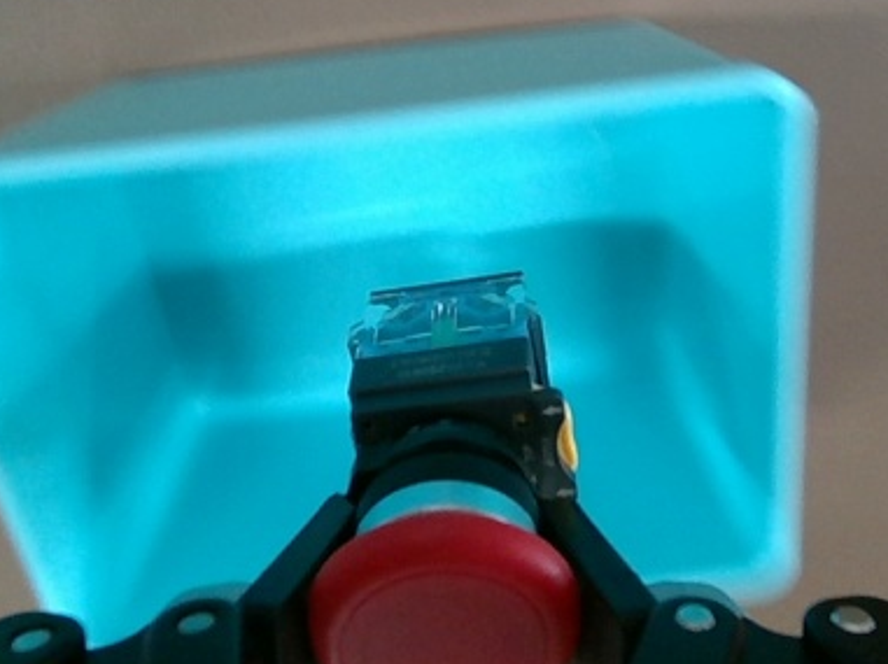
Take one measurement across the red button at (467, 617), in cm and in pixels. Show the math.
Actual size ≈ 3.6 cm
Edge pixels: (311, 617), (579, 617)
Size in pixels = 579 − 311 = 268 px
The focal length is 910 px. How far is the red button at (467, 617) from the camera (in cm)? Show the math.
Distance = focal length × actual size ÷ size in pixels = 910 × 3.6 ÷ 268 = 12.2 cm
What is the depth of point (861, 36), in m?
0.210
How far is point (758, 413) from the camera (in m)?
0.176
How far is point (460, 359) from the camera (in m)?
0.162
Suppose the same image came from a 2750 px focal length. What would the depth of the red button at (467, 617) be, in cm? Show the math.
Distance = focal length × actual size ÷ size in pixels = 2750 × 3.6 ÷ 268 = 36.9 cm
